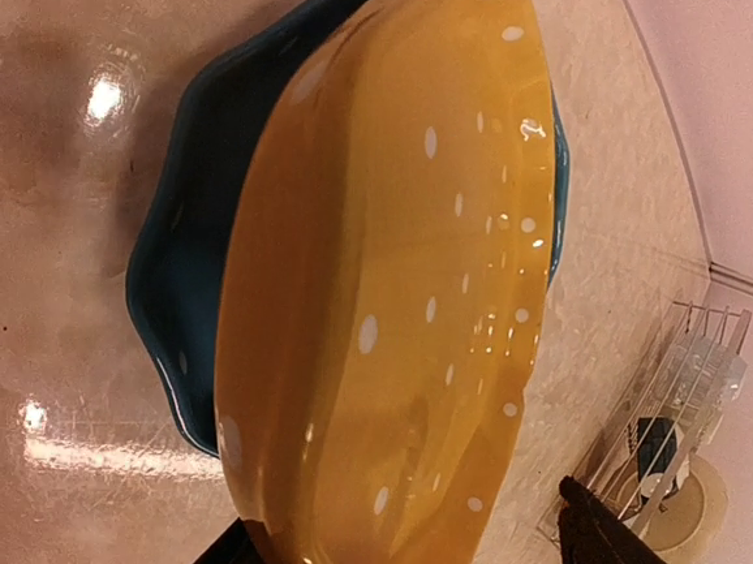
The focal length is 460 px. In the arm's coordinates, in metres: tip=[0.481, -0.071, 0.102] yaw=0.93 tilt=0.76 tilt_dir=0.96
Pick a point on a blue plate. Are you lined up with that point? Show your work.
Blue plate: at (176, 297)
Spot straight below the gripper: (246, 353)
Offset right in the image ≈ -0.023 m
Offset up in the image ≈ 0.038 m
Image right, in the arm's axes = (cos(yaw), sin(yaw)) = (cos(0.93), sin(0.93)) = (0.598, 0.802)
Image up, in the arm's axes = (-sin(yaw), cos(yaw)) = (-0.802, 0.598)
Move = offset right · image right + offset up · image up = -0.023 · (0.598, 0.802) + 0.038 · (-0.802, 0.598) = (-0.044, 0.004) m
New position = tip + move = (0.481, -0.071) + (-0.044, 0.004) = (0.437, -0.067) m
Length of the move = √((-0.044)² + 0.004²) = 0.044 m
Lined up (within 0.02 m)? 0.044 ≥ 0.02, so no
